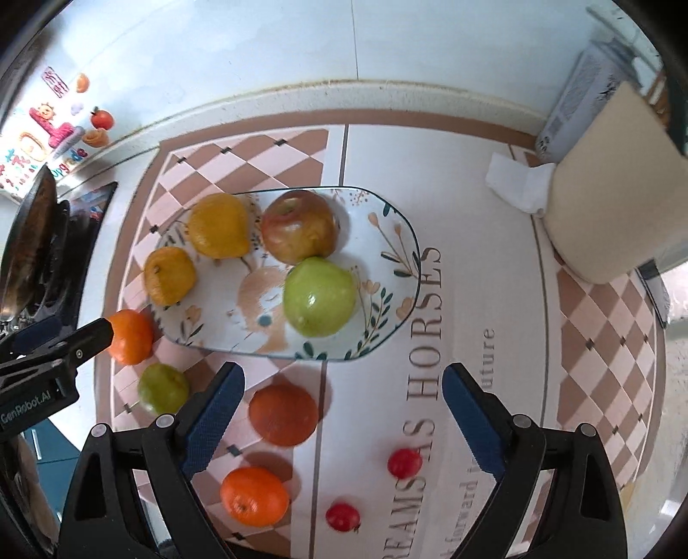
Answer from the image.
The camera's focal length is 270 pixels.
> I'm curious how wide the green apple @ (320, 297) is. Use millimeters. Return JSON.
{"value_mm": 53}
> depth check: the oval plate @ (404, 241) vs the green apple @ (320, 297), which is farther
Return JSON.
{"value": "oval plate"}
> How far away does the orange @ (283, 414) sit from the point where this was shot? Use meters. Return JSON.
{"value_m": 0.170}
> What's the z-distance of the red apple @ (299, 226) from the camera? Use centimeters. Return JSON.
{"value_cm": 18.9}
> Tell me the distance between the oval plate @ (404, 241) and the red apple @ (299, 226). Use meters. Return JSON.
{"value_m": 0.089}
